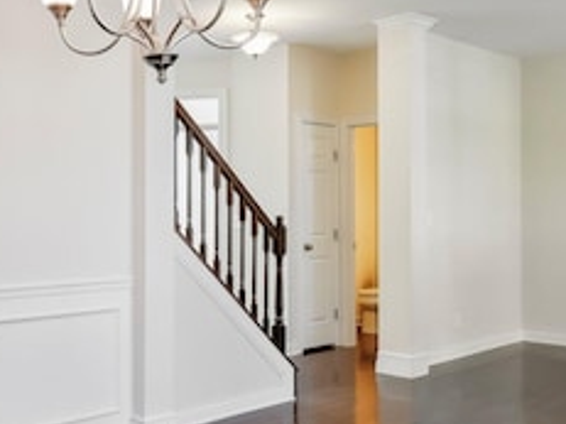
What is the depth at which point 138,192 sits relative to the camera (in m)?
4.11

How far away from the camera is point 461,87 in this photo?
709 centimetres

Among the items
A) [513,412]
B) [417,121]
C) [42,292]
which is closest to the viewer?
[42,292]

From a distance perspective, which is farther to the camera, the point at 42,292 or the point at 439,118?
the point at 439,118

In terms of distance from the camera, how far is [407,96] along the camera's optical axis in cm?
616

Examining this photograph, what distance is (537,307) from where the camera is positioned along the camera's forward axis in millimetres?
7859

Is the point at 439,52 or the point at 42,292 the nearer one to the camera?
the point at 42,292

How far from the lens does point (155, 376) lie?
4.15m

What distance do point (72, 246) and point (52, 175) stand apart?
388mm

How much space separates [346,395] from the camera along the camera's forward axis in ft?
18.0

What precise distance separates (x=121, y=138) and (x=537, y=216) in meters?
5.06

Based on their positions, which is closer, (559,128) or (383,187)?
(383,187)

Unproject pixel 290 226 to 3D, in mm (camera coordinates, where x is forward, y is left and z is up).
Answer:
(6968, -35, -133)

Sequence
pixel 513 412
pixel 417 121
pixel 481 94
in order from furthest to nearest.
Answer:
pixel 481 94 > pixel 417 121 > pixel 513 412

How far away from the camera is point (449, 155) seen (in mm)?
6951

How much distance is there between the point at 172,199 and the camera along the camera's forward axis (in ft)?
14.0

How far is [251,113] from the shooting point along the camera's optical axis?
7187 mm

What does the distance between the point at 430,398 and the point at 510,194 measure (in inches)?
118

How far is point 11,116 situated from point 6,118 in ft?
0.10

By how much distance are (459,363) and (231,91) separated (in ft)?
10.4

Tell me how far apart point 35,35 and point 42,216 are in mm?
900

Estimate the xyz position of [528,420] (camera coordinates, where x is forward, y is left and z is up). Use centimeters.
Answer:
(497, -147, -129)

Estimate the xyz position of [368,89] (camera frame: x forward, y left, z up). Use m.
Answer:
(7.63, -0.79, 1.19)
